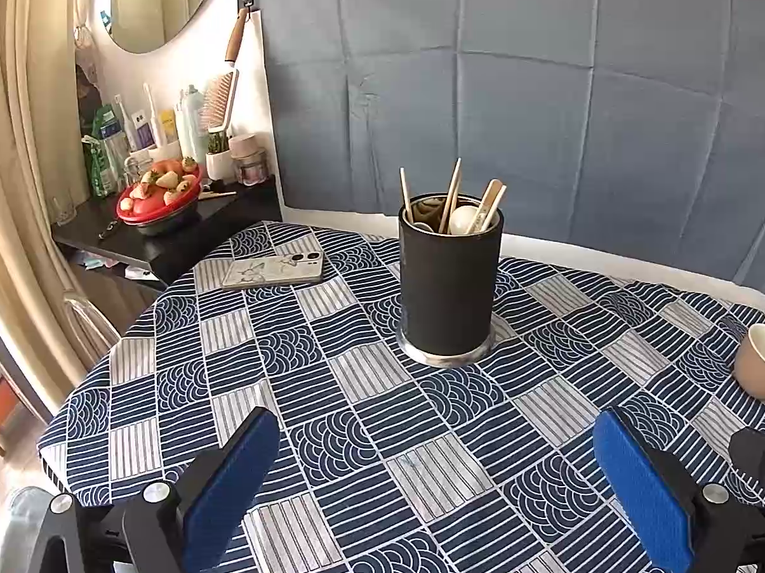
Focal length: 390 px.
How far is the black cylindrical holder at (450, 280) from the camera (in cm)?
40.7
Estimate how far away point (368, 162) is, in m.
0.671
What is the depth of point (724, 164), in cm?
46.6
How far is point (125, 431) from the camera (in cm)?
32.7
